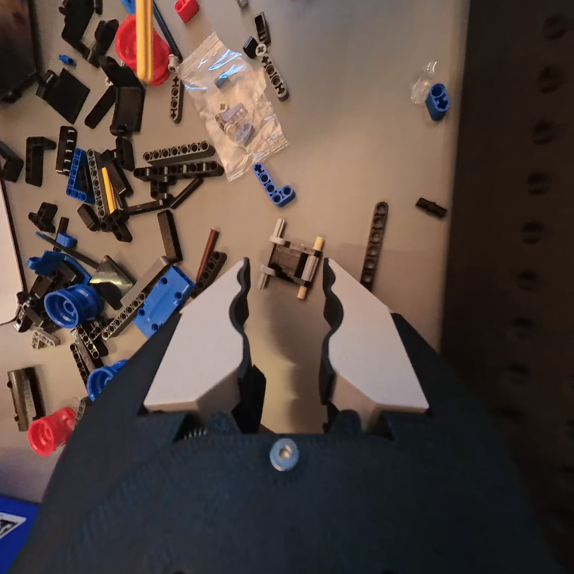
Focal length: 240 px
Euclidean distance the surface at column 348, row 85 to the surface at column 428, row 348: 6.2 inches
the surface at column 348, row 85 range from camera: 5.7 inches
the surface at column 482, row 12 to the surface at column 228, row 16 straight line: 6.0 inches
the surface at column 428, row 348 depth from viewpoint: 3.1 inches
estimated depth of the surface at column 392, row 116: 5.5 inches
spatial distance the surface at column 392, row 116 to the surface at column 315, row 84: 2.1 inches
